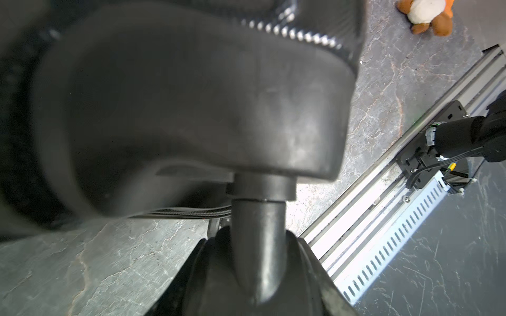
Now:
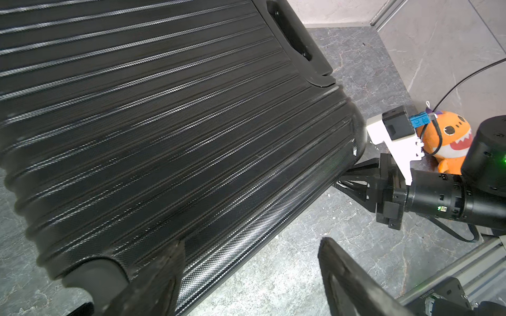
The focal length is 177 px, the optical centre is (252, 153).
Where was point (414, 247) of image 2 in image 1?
[407, 82]
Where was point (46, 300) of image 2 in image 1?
out of view
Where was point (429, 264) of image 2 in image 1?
[426, 96]
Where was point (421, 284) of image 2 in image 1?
[419, 119]
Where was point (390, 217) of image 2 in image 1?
moved
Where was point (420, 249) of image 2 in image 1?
[414, 83]
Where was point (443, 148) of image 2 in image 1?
out of view
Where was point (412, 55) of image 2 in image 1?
out of view
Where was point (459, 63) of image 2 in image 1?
out of view
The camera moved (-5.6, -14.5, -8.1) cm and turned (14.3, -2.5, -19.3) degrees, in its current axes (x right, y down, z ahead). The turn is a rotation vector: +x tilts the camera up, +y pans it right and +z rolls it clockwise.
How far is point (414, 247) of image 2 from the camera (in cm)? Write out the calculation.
Match in image 1: (407, 82)
Lens distortion: small, but non-square pixels can throw off triangulation
Depth ≈ 42.6 cm
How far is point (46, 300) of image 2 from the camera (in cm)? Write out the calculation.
Match in image 1: out of view, so can't triangulate
Depth ≈ 26.8 cm
